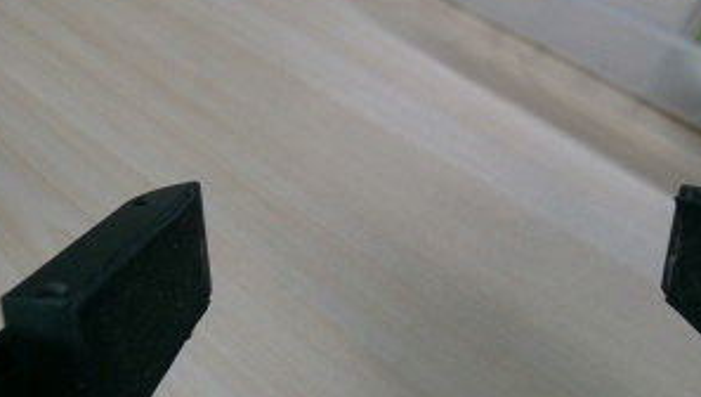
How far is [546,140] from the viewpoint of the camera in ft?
0.70

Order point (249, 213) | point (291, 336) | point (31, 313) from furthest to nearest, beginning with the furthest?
point (249, 213)
point (291, 336)
point (31, 313)

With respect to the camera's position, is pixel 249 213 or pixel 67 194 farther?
pixel 67 194

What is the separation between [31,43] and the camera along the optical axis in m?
0.30

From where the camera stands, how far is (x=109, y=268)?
0.07m

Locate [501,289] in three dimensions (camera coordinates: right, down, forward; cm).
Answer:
(5.9, 3.5, 19.7)

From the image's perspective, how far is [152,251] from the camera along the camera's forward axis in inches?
3.07

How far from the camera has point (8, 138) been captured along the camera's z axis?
0.28m

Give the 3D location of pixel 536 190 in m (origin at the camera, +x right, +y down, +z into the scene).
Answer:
(0.078, -0.003, 0.208)

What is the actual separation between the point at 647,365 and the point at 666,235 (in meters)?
0.05

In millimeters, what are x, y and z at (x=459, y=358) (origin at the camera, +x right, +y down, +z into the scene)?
(41, 59, 192)

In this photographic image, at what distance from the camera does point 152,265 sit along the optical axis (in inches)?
3.07

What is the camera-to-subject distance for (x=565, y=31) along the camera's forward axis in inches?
7.91

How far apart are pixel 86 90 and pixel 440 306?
21.5 centimetres

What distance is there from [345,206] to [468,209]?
2.06 inches

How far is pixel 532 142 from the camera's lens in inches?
8.50

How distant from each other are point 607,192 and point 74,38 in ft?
0.95

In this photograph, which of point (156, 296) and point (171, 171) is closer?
point (156, 296)

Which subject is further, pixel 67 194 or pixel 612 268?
pixel 67 194

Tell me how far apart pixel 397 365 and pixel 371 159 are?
0.09 meters

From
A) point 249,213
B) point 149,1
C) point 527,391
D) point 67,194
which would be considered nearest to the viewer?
point 527,391

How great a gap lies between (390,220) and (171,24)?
0.17 metres

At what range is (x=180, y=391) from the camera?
209 millimetres
